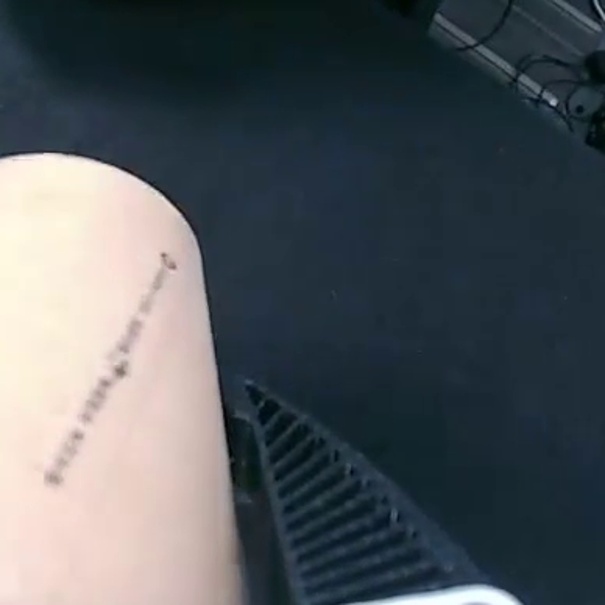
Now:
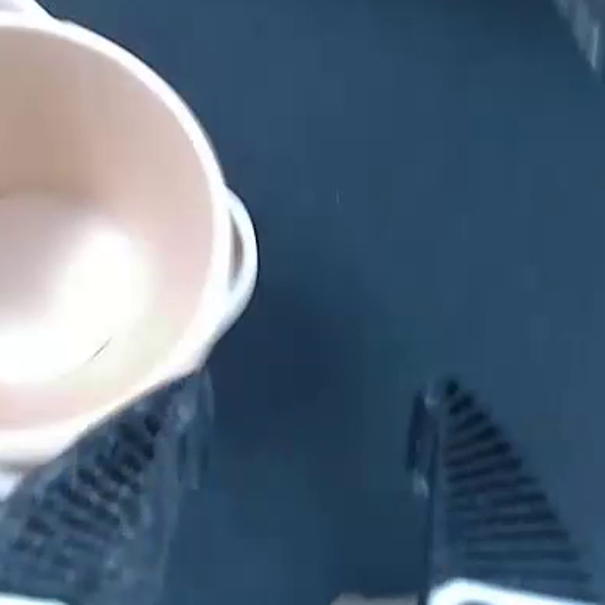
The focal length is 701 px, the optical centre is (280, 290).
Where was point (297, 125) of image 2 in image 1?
[298, 252]
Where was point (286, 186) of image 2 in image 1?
[304, 307]
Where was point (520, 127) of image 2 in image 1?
[501, 194]
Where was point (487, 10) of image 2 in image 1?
[436, 106]
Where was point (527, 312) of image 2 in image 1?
[572, 359]
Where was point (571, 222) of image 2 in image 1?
[582, 263]
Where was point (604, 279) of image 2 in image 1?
out of view
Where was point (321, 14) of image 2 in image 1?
[292, 154]
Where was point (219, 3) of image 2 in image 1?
[201, 172]
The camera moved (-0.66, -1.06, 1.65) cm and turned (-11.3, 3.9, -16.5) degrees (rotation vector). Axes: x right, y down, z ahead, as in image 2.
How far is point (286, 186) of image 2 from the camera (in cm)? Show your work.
Match in image 1: (304, 307)
Lens distortion: small
Without the rotation = (304, 307) rotated by (11.3, -3.9, 16.5) degrees = (271, 169)
Parallax in y = 169 - 186 = -17 px
Pixels from centre = 169 - 290 = -121 px
Depth = (focal length * move down - pixels from centre * move ahead) / parallax = (701 * (-1.06) - (-121) * 1.65) / (-17) = (-743.06 - (-199.65)) / (-17) = -543.41 / (-17) = 32.0 cm
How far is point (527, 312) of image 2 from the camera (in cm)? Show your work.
Match in image 1: (572, 359)
Lens distortion: small
Without the rotation = (572, 359) rotated by (11.3, -3.9, 16.5) degrees = (504, 293)
Parallax in x = 504 - 527 = -23 px
Pixels from centre = 504 - 280 = 224 px
Depth = (focal length * move right - pixels from centre * move ahead) / parallax = (701 * (-0.66) - 224 * 1.65) / (-23) = (-462.66 - 369.6) / (-23) = -832.26 / (-23) = 36.2 cm
